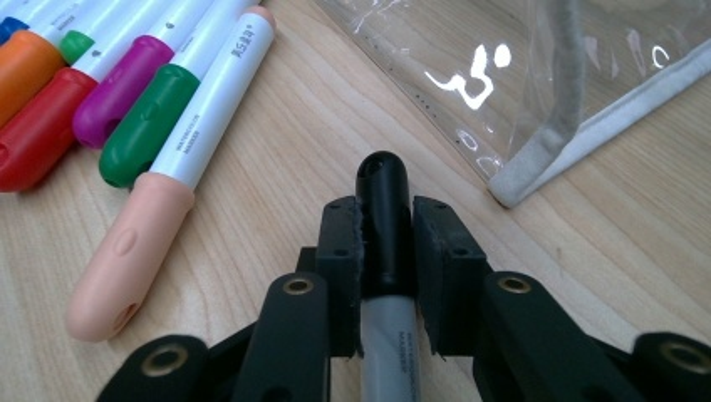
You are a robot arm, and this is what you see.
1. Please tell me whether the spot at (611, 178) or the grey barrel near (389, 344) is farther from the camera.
The spot at (611, 178).
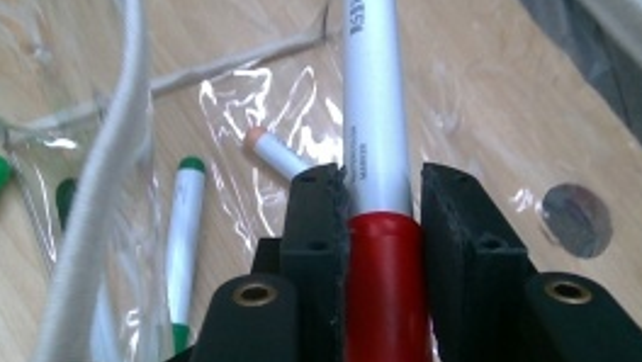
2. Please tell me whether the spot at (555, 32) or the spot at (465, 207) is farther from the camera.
The spot at (555, 32).
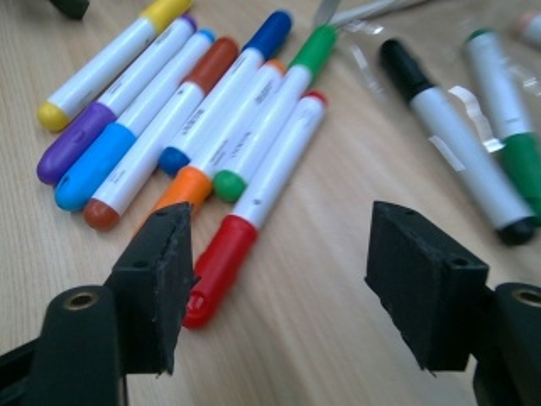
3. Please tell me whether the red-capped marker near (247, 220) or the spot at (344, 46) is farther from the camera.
The spot at (344, 46).
